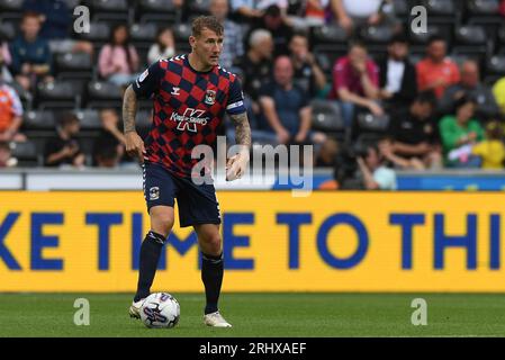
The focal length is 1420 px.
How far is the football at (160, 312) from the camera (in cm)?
1010.9
